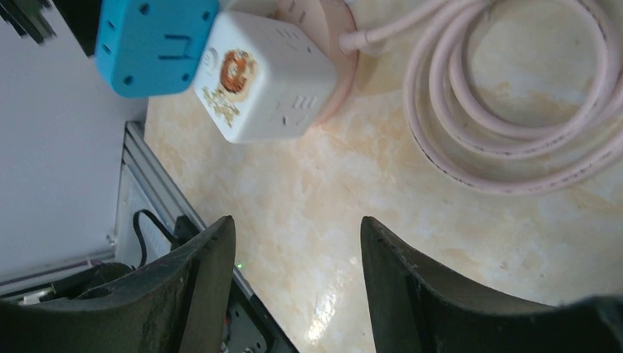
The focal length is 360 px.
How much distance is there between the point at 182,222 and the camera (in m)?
0.434

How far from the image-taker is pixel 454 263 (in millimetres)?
209

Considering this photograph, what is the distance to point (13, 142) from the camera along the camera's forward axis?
1.554ft

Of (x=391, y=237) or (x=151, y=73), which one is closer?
(x=391, y=237)

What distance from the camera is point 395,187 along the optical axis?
230mm

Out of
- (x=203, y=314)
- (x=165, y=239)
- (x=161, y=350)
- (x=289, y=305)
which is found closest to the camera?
(x=161, y=350)

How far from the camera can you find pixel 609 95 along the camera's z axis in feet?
0.477

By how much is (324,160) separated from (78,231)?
550 mm

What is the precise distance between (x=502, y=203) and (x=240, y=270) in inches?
10.64

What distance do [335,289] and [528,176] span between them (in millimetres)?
162

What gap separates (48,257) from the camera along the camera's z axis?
0.606 metres

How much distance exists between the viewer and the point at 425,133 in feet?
0.693

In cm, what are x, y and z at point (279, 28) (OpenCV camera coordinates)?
(-1.9, -8.5, 20.5)

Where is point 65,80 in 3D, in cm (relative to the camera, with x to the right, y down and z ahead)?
(-32.9, -12.7, 47.0)

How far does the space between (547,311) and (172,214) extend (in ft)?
1.571

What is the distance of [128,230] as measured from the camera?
60.0cm

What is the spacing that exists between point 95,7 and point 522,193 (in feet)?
0.866

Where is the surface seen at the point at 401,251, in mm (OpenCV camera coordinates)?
(26, 22, 105)

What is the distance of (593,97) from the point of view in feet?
0.475

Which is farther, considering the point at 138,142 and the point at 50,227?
the point at 50,227

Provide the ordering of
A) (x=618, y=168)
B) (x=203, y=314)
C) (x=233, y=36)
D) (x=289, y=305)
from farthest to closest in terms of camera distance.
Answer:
(x=289, y=305) > (x=233, y=36) > (x=618, y=168) > (x=203, y=314)

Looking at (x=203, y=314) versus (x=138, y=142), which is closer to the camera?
(x=203, y=314)

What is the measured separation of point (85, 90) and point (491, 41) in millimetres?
516
